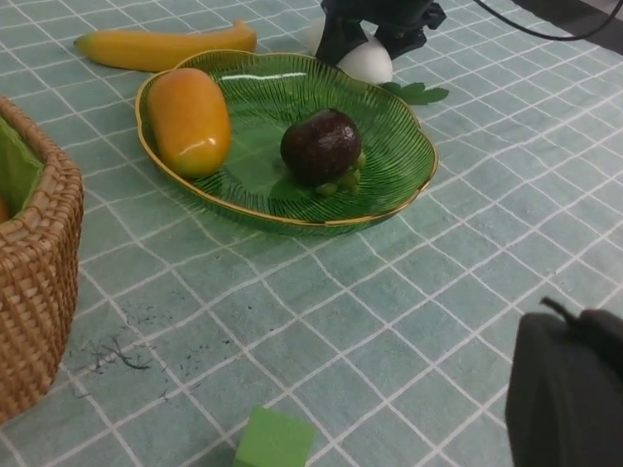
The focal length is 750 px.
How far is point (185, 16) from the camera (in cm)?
88.1
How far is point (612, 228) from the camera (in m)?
0.689
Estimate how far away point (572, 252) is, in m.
0.646
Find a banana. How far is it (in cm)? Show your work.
Position in the image: (127, 50)
Edges: (84, 54), (256, 41)
Size in the image = sqrt((256 - 84)**2 + (54 - 41)**2) = 172 px
Real size ~ 17.2 cm
Distance from the camera = focal length * real size / size in the image = 750 * 17.2 / 172 = 75.0 cm
